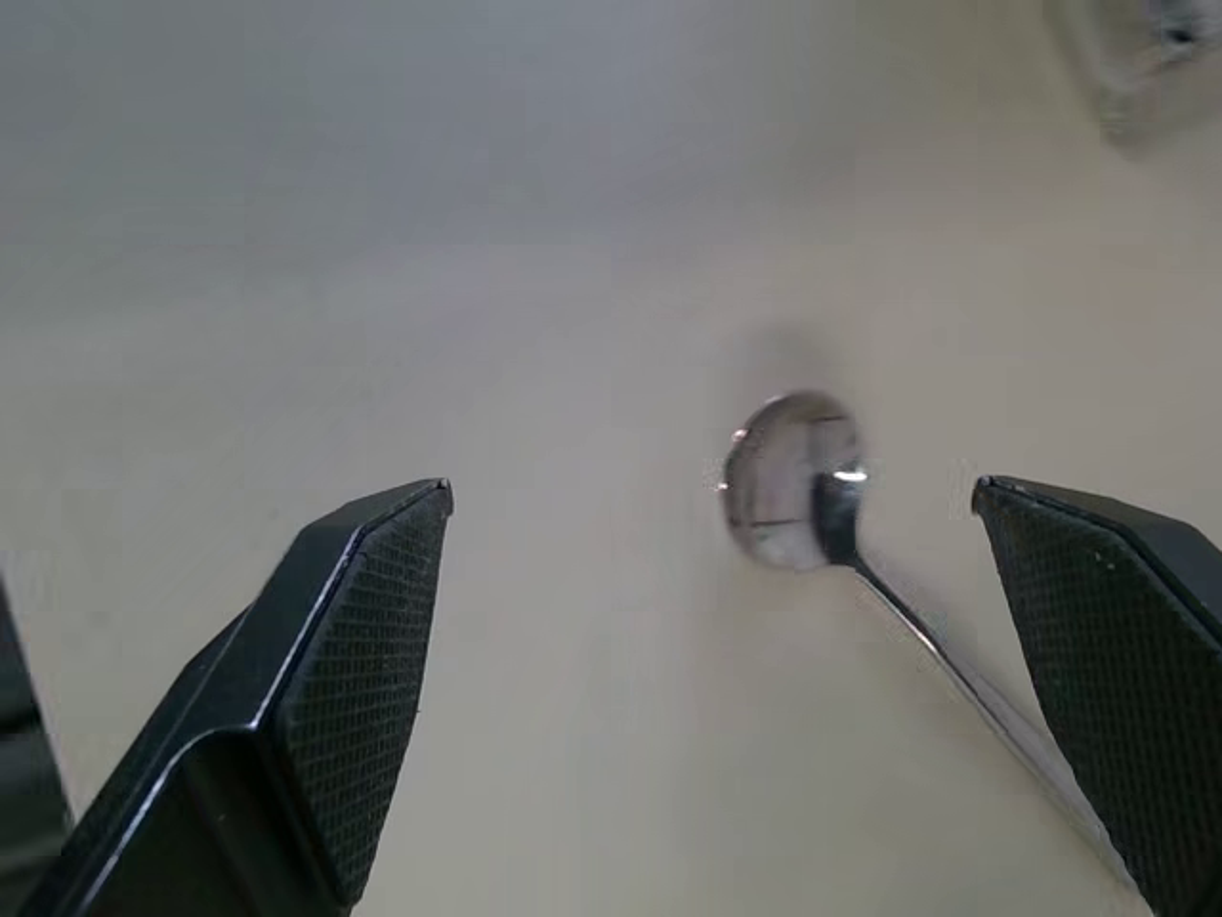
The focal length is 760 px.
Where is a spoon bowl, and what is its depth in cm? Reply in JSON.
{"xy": [791, 482], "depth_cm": 20.0}
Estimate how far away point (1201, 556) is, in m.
0.069
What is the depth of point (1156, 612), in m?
0.068
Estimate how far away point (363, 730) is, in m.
0.071
